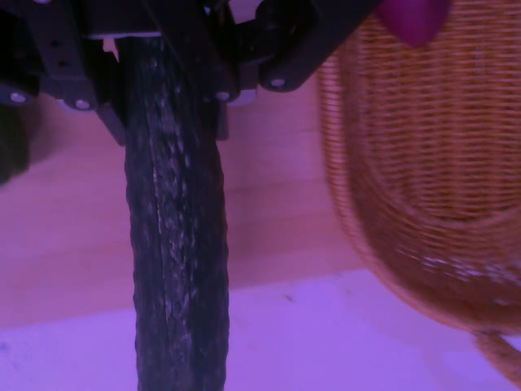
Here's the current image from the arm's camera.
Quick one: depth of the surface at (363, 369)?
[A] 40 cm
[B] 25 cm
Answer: A
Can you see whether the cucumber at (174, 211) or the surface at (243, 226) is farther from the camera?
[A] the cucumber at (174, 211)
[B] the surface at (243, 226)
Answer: B
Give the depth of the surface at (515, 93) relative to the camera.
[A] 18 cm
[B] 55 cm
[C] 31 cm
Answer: C
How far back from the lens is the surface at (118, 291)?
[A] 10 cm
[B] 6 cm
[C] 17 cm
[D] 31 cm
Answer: D
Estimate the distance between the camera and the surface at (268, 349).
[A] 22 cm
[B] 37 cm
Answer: B
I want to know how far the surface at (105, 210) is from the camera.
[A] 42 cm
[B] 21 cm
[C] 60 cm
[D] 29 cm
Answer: D
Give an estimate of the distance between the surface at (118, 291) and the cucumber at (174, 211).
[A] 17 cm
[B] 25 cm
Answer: A
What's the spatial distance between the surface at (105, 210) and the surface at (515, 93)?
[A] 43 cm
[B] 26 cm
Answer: B
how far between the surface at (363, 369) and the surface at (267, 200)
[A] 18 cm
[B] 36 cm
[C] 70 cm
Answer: A
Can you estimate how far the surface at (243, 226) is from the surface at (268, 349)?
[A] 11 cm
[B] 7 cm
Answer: A
